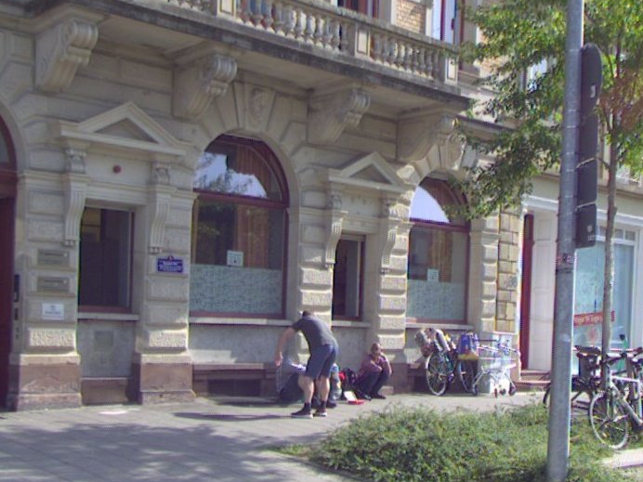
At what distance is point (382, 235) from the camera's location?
15.7 metres

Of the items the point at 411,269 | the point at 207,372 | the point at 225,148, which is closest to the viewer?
the point at 207,372

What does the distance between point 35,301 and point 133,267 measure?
1.71 meters

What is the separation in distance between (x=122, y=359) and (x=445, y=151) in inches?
284

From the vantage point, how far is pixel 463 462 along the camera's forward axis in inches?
330

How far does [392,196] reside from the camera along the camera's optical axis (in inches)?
622

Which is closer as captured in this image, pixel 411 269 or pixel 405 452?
pixel 405 452

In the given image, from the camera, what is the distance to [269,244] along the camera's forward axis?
50.0 ft

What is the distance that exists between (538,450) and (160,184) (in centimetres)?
675

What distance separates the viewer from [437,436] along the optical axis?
8502 mm

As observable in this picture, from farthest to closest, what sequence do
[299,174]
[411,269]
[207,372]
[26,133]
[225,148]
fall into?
1. [411,269]
2. [225,148]
3. [299,174]
4. [207,372]
5. [26,133]

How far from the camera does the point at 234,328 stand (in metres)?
13.9

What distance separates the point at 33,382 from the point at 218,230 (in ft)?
20.2

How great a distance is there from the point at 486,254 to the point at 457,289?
0.85 meters

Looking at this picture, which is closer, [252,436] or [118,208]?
[252,436]

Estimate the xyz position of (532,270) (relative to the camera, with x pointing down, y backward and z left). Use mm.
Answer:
(617, -19736, -4477)

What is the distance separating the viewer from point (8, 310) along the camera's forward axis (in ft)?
38.9

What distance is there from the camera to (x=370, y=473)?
8231 mm

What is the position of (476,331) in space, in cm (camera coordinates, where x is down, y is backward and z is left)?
(160, -1690, -283)

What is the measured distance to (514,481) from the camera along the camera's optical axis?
7.61 meters

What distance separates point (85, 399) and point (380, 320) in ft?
18.2

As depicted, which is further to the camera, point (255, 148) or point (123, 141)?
point (255, 148)

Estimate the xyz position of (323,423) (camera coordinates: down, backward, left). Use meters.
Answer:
(2.18, -11.34, -0.02)
